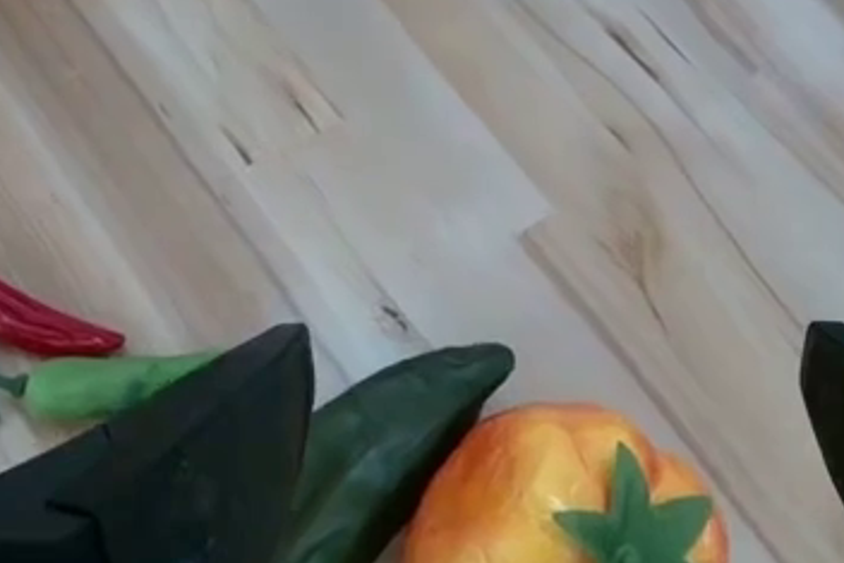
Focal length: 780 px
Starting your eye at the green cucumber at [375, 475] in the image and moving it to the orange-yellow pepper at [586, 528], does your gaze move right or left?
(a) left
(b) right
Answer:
b
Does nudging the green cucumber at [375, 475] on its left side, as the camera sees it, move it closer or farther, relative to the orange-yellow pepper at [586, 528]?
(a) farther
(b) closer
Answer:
b
